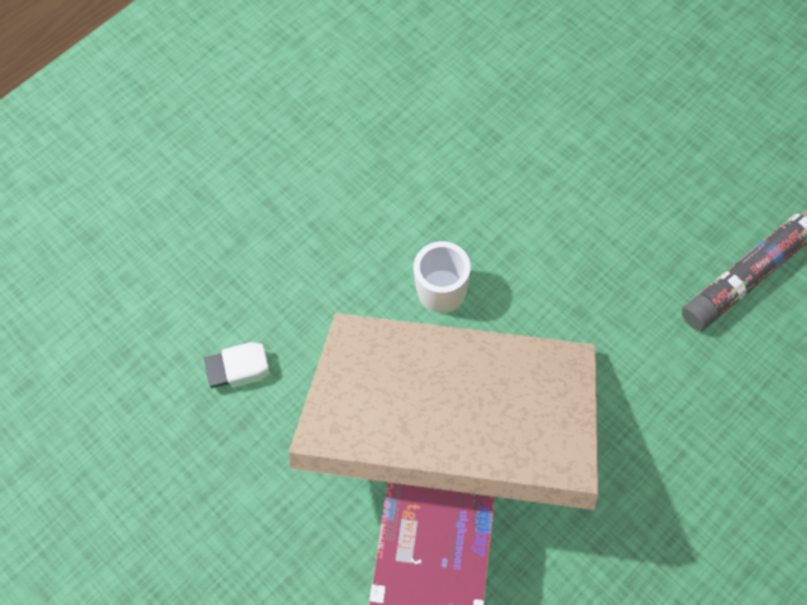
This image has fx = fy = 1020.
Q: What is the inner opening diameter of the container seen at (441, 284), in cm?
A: 3 cm
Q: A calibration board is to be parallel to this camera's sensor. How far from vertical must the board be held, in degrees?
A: 66°
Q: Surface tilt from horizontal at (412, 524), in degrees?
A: 0°
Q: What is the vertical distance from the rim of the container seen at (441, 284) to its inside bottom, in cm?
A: 3 cm
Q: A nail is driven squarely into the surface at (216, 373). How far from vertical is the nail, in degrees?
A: 0°
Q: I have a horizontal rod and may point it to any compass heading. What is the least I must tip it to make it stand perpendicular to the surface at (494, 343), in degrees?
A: 60°
